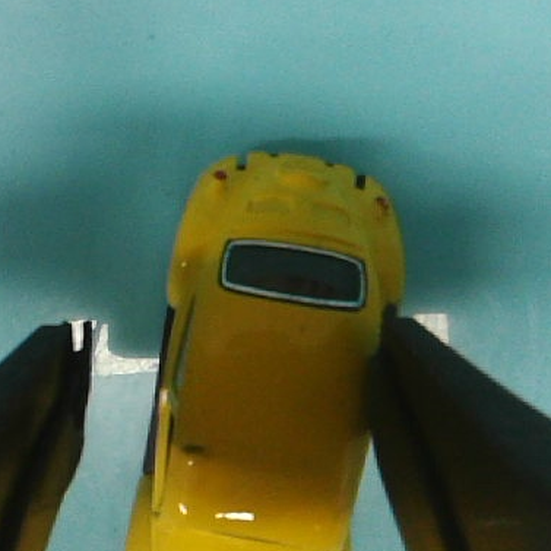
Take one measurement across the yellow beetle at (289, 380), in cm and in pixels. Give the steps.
Real size ~ 3.4 cm
Endpoints: (161, 360), (362, 392)
Size in pixels = sqrt((362 - 161)**2 + (392 - 360)**2) = 204 px
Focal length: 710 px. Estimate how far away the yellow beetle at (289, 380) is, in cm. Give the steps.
Depth = focal length * real size / size in pixels = 710 * 3.4 / 204 = 11.8 cm
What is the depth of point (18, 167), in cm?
16.4
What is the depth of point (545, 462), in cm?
7.4
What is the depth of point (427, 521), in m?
0.098
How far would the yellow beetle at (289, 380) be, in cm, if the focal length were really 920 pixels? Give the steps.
Depth = focal length * real size / size in pixels = 920 * 3.4 / 204 = 15.3 cm
